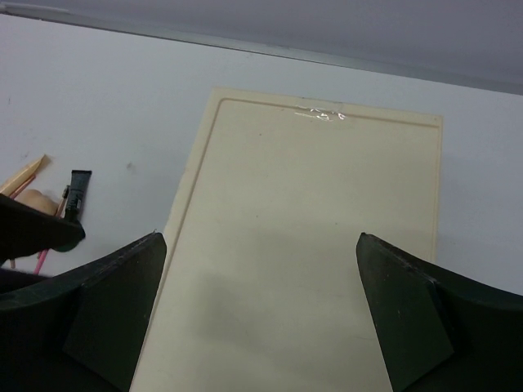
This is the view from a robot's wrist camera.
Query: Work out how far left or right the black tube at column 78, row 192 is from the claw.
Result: That's 0.276 m left.
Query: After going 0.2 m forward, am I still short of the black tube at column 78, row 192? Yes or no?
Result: Yes
